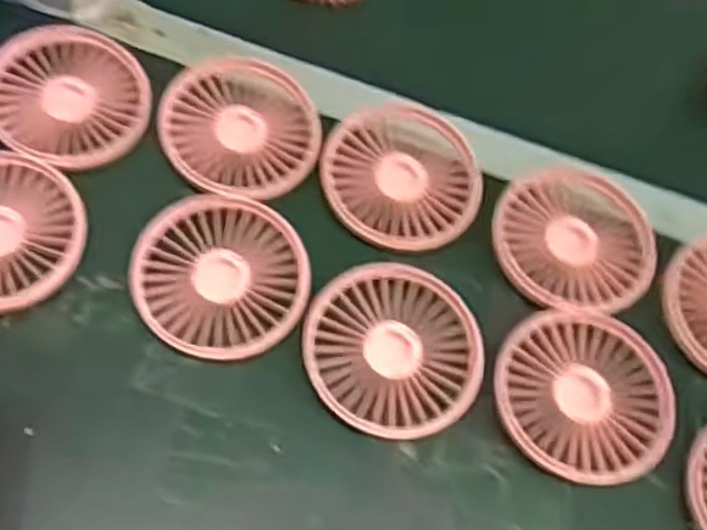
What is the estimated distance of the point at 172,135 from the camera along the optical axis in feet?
1.393

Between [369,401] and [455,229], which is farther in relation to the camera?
[455,229]

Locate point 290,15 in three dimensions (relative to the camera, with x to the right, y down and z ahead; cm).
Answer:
(-8.1, -31.3, 98.8)

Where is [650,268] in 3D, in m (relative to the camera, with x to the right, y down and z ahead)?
(0.159, 0.003, 0.432)

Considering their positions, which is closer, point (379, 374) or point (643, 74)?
point (379, 374)

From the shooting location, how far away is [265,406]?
1.225 feet

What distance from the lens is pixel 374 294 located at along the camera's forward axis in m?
0.400

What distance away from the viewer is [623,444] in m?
0.387

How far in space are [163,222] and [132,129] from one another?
63 mm

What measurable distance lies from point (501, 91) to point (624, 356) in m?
0.505

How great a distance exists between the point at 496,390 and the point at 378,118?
0.561 feet

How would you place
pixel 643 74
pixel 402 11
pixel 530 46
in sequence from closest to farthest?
pixel 643 74, pixel 530 46, pixel 402 11

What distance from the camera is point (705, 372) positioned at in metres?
0.408

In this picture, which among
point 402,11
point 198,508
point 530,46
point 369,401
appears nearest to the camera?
point 198,508

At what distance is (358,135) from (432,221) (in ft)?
0.217

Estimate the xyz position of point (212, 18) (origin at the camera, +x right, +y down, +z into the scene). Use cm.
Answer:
(-18.0, -31.1, 98.7)

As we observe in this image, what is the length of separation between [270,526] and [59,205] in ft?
0.653

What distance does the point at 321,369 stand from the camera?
378 millimetres

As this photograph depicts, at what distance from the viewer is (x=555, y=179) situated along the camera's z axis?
0.458 meters

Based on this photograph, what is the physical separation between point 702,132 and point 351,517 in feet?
1.273

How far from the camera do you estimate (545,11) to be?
2.717 ft

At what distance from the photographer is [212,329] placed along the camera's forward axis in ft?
1.245

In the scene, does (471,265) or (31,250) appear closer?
(31,250)
